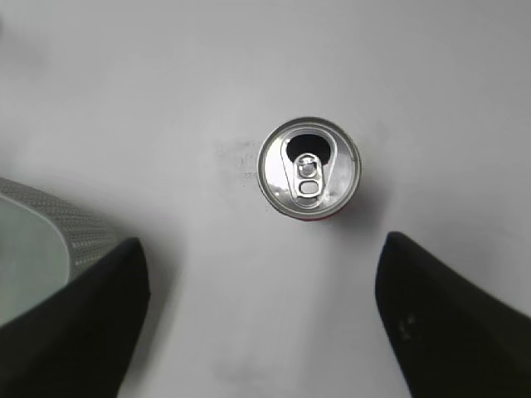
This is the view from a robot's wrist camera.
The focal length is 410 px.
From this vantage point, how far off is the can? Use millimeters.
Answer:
216
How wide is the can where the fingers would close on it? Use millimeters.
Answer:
55
